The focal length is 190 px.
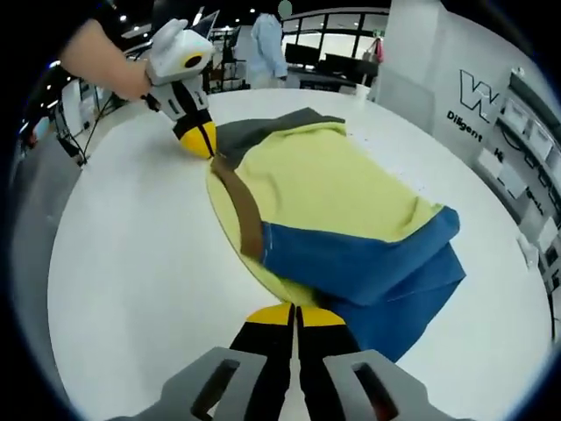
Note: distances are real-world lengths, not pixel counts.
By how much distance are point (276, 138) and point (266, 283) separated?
0.205 meters

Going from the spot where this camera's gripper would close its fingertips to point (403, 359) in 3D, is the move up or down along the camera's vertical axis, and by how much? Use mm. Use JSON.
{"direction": "down", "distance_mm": 55}

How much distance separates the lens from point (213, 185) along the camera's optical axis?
19.2cm

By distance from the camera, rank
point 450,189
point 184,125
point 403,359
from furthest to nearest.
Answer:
point 450,189, point 184,125, point 403,359

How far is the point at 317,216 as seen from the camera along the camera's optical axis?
0.555ft

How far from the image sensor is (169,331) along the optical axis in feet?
0.304

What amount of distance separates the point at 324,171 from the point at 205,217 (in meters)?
0.142

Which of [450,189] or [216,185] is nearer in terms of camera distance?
[216,185]

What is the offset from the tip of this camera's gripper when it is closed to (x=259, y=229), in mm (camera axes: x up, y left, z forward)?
(47, 38, 30)

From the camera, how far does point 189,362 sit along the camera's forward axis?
8.2cm

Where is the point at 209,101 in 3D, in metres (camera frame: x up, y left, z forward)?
(0.354, 0.243, 0.434)

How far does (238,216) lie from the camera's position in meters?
0.167

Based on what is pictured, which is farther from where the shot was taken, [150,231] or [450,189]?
[450,189]

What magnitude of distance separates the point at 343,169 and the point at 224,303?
0.197 m

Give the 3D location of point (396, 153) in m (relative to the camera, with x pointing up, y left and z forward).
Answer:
(0.137, -0.219, 0.325)

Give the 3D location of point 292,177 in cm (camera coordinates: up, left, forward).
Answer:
(4.6, -0.1, 20.1)

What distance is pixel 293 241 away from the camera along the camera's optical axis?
14.8 cm

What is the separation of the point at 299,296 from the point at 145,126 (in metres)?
0.509

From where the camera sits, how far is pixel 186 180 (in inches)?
7.61

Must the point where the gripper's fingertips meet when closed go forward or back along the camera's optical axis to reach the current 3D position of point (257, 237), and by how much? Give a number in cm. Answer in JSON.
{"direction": "forward", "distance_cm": 2.5}

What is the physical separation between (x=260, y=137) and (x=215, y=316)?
0.776ft

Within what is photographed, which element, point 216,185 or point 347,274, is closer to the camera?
point 347,274

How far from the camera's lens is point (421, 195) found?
239 millimetres

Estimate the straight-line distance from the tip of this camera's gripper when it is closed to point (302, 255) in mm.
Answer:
30

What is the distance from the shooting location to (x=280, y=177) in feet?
0.657

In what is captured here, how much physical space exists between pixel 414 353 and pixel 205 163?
0.308 metres

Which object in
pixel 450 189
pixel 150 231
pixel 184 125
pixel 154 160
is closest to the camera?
pixel 150 231
